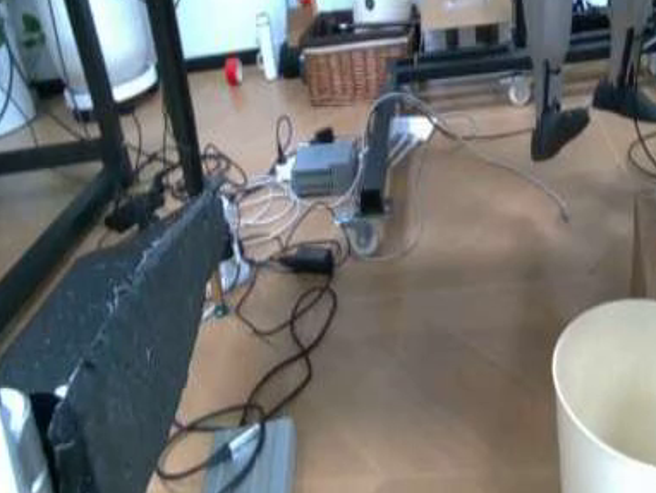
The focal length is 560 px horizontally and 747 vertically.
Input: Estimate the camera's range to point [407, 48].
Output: ~201.2 cm.
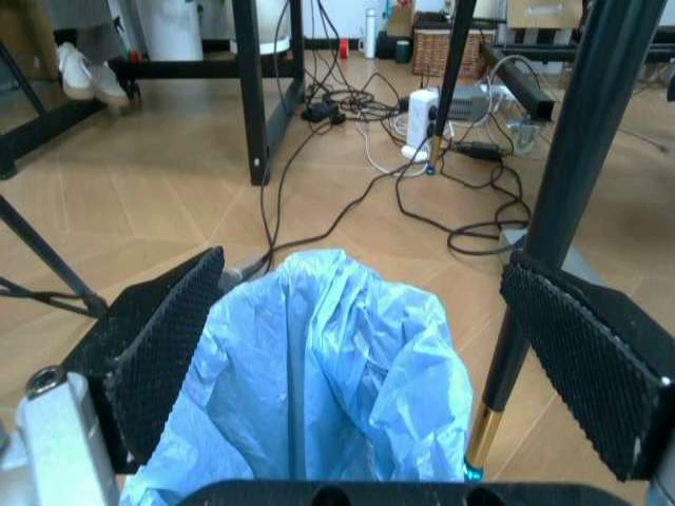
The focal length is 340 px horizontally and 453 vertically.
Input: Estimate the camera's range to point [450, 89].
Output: ~94.4 cm.
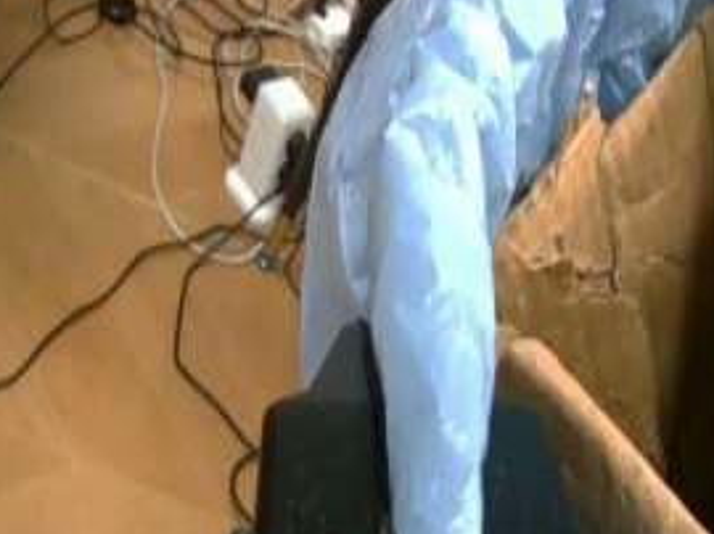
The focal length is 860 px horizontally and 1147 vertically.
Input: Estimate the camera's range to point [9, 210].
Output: ~121.0 cm.
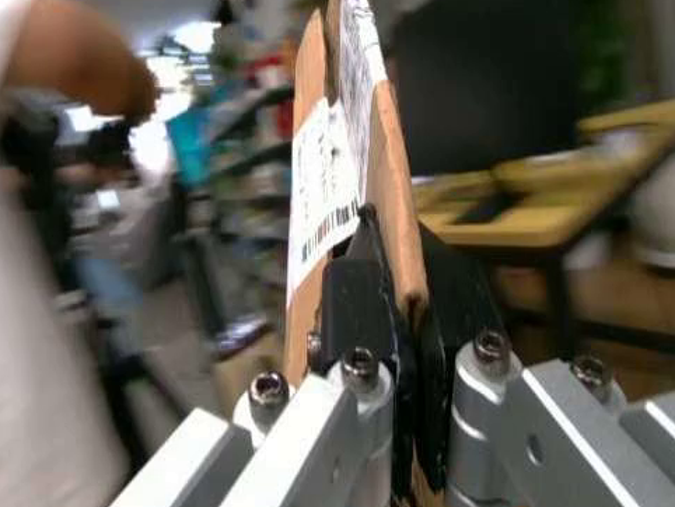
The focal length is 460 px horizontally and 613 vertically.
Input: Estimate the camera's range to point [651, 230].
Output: ~212.8 cm.
